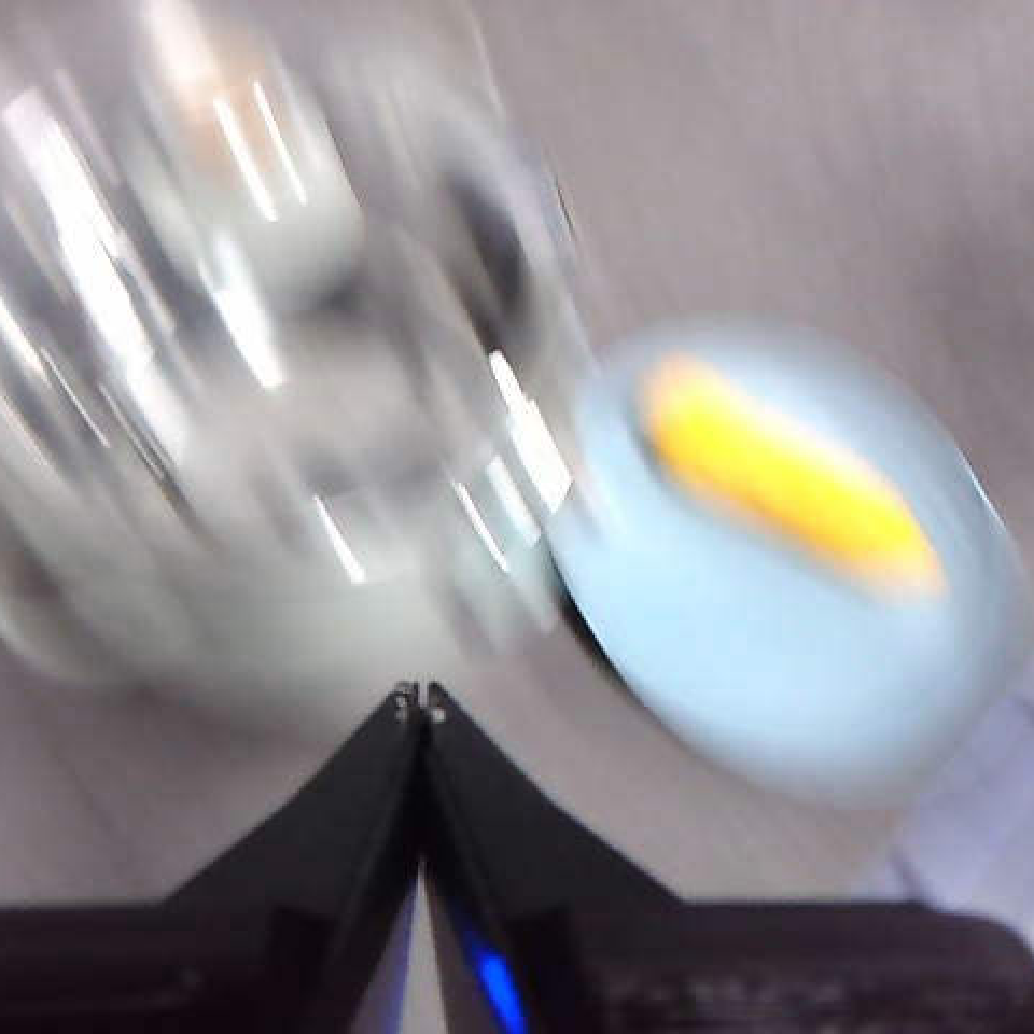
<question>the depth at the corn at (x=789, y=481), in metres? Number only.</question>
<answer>0.452</answer>
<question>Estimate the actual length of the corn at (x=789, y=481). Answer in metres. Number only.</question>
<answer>0.160</answer>
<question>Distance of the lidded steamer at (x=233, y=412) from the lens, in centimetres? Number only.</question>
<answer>47.7</answer>
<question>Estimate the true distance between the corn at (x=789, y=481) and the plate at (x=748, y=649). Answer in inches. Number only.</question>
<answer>3.2</answer>
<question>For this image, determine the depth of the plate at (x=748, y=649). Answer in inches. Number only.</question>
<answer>17.1</answer>
